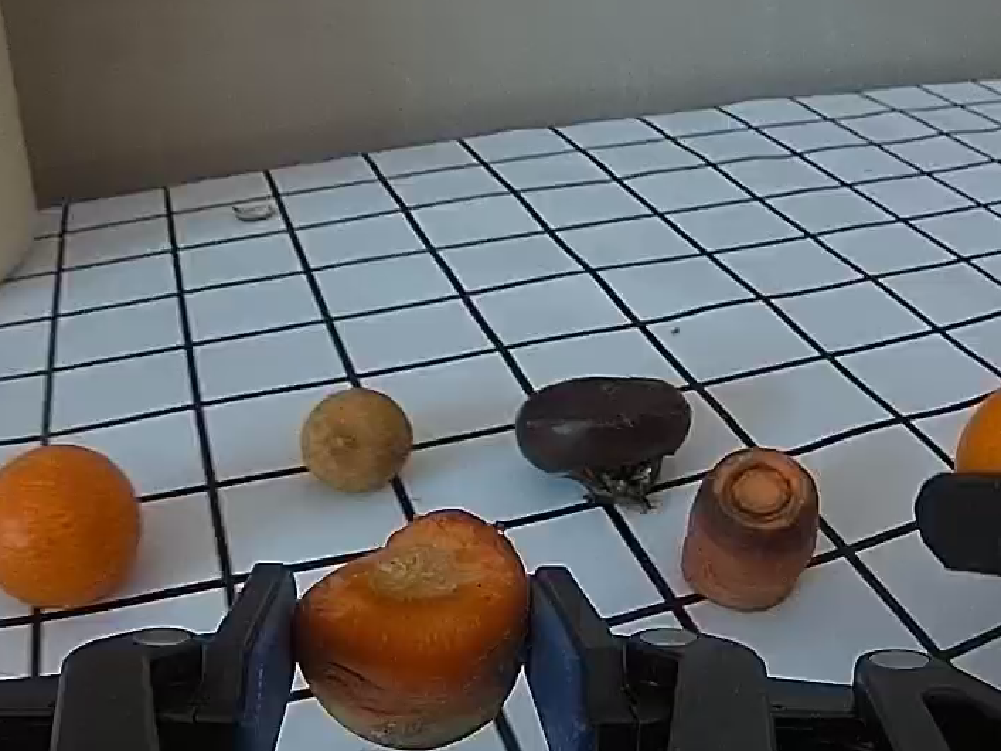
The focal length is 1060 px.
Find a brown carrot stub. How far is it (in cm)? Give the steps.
Pixel: (755, 512)
Edges: (732, 608), (771, 451)
Apparent size = sqrt((771 - 732)^2 + (608 - 451)^2) = 162 px
Real size: about 3.6 cm
Depth = focal length * real size / apparent size = 1060 * 3.6 / 162 = 23.6 cm
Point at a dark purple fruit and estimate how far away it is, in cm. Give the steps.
Pixel: (598, 430)
Edges: (536, 392), (665, 457)
Apparent size = sqrt((665 - 536)^2 + (457 - 392)^2) = 144 px
Real size: about 3.7 cm
Depth = focal length * real size / apparent size = 1060 * 3.7 / 144 = 27.2 cm
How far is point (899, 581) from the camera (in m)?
0.23
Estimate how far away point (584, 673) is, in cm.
10.7
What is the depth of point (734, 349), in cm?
32.9
